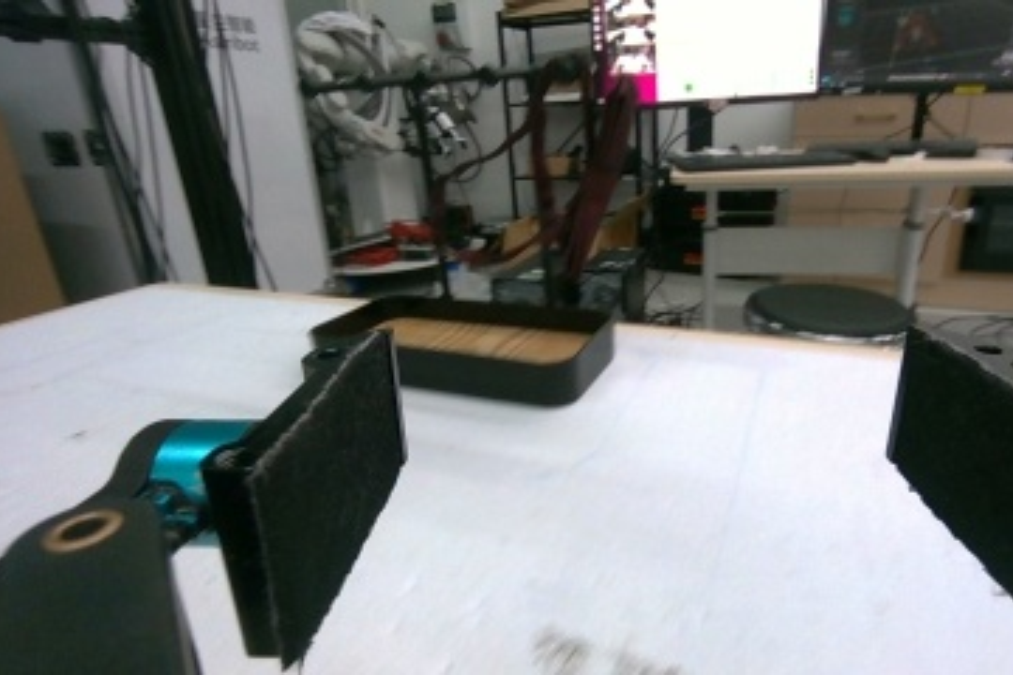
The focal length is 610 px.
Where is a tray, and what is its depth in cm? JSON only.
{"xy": [505, 369], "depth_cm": 36.4}
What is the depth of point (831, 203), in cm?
235.9
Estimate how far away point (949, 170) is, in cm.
133.8
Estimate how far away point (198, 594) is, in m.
0.234
